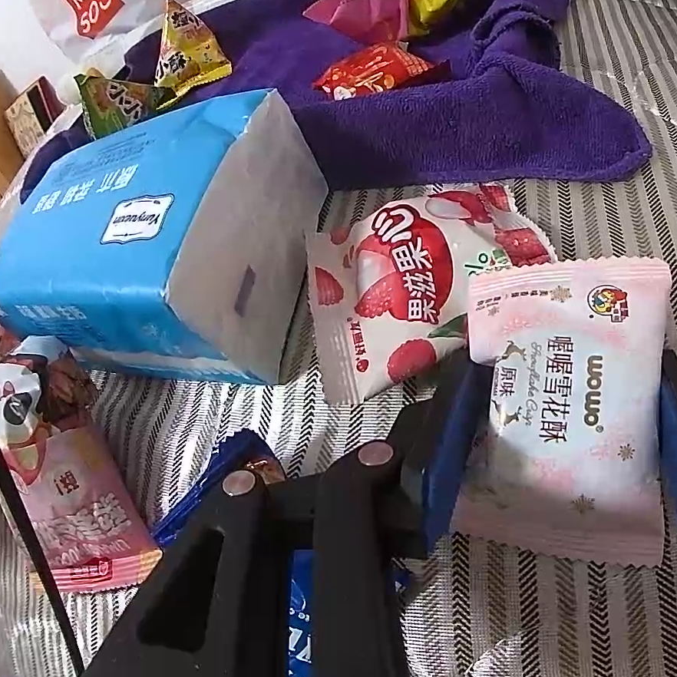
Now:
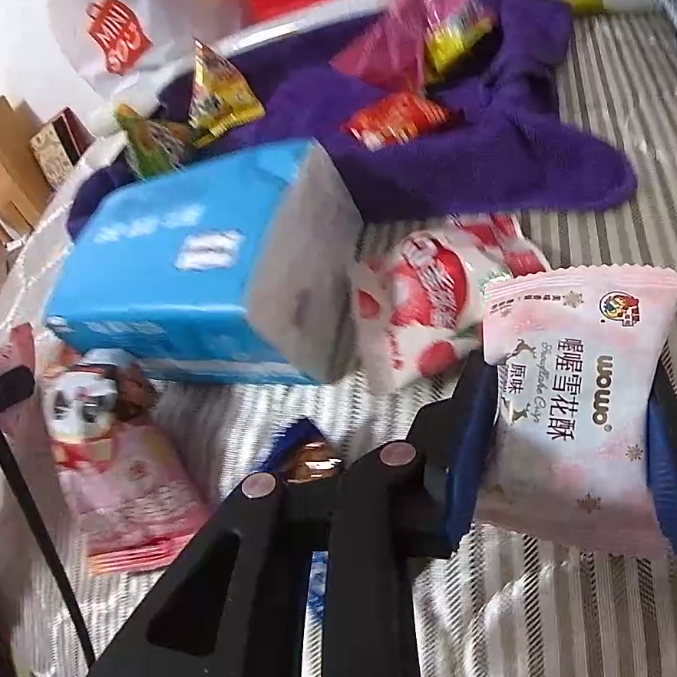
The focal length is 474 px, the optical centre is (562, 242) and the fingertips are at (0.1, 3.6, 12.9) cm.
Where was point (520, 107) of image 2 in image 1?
[515, 54]
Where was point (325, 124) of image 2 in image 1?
[294, 81]
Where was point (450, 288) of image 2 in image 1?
[430, 271]
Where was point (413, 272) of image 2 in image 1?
[385, 250]
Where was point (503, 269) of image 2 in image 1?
[495, 250]
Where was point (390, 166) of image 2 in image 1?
[361, 123]
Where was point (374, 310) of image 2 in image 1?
[336, 295]
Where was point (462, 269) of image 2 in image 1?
[446, 248]
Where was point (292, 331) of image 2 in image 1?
[231, 320]
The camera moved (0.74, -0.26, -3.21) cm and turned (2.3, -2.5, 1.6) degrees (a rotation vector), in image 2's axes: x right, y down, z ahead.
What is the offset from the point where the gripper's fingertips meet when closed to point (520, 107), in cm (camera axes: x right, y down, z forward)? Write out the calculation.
Match in image 1: (515, 54)
Lens distortion: too large to triangulate
Estimated depth ≈ 20.3 cm
Right of the camera ≈ -1.9 cm
Down from the camera ≈ -6.0 cm
Offset = (right, down, depth) - fingertips = (-1.9, -6.0, 20.3) - (0.1, 3.6, 12.9) = (-2.0, -9.6, 7.4) cm
If I closed now, would that point be between the fingertips? no
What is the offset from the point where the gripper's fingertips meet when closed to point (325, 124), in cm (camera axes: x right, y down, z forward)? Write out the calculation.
Match in image 1: (294, 81)
Lens distortion: too large to triangulate
Estimated depth ≈ 27.1 cm
Right of the camera ≈ -15.3 cm
Down from the camera ≈ -7.6 cm
Offset = (right, down, depth) - fingertips = (-15.3, -7.6, 27.1) - (0.1, 3.6, 12.9) = (-15.4, -11.2, 14.2) cm
If I closed now, would that point be between the fingertips? no
